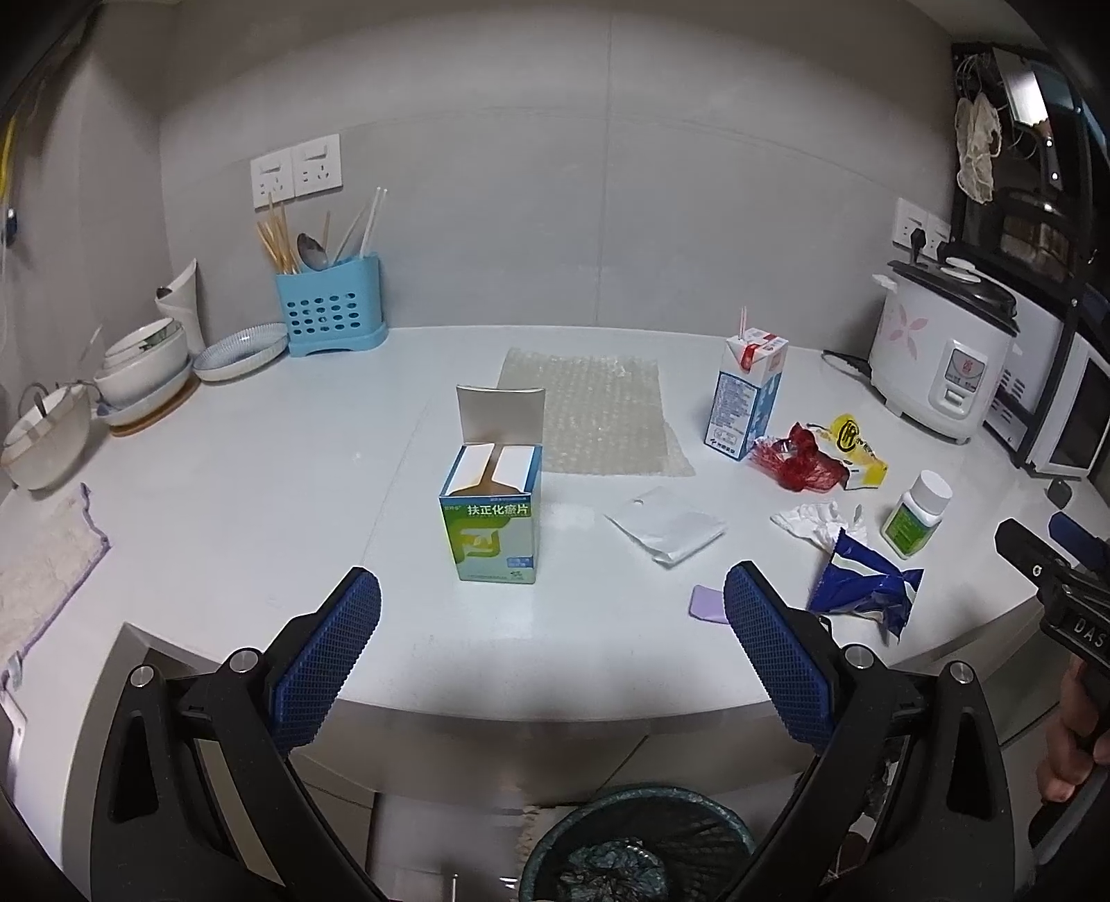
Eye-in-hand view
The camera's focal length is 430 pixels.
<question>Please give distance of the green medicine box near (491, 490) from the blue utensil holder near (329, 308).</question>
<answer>The distance is about 46.9 centimetres.</answer>
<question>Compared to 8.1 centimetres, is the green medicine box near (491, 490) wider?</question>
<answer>No</answer>
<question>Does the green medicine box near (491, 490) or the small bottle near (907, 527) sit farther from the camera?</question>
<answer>My answer is the small bottle.</answer>
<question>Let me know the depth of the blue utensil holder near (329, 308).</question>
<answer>That's 51.9 centimetres.</answer>
